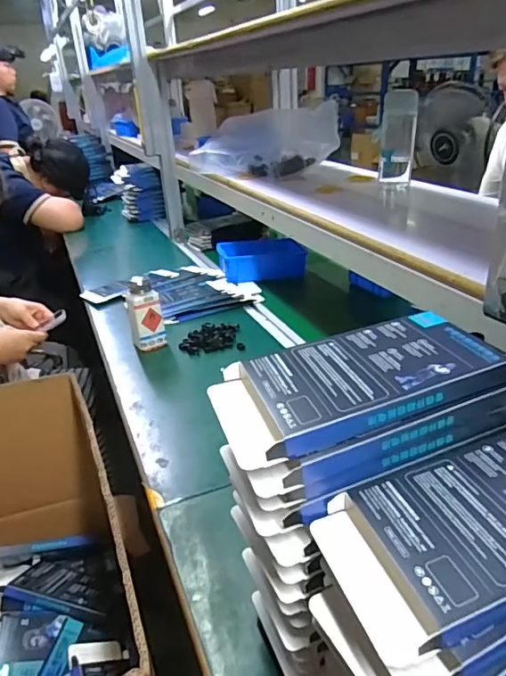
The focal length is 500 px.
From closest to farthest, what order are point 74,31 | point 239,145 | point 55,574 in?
point 55,574 → point 239,145 → point 74,31

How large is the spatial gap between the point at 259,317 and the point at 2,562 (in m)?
0.634

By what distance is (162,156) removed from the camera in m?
1.390

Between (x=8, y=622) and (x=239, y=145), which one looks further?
(x=239, y=145)

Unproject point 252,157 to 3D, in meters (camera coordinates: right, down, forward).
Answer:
(-0.001, -0.385, 1.070)

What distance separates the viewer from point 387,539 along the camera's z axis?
29.1 centimetres

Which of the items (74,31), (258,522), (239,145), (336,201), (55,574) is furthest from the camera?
(74,31)

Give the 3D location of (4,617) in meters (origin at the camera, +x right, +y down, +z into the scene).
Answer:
(-0.362, 0.406, 0.729)

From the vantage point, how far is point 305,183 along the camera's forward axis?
106.2 cm

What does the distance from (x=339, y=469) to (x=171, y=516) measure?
0.292 m

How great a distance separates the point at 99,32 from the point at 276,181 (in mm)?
1664

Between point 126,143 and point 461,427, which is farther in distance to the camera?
point 126,143

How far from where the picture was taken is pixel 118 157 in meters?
2.328

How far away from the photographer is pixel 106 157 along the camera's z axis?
2238 millimetres

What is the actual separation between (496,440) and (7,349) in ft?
3.059

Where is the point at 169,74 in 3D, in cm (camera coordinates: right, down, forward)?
(-21.7, -68.7, 130.9)

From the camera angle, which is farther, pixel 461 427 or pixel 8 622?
pixel 8 622

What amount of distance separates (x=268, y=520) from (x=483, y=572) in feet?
0.421

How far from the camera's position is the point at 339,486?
12.82 inches

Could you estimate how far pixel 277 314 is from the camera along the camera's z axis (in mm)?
1046

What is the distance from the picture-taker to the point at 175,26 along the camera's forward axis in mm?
2254

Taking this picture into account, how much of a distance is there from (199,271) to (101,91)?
1551 millimetres

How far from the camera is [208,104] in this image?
1319mm
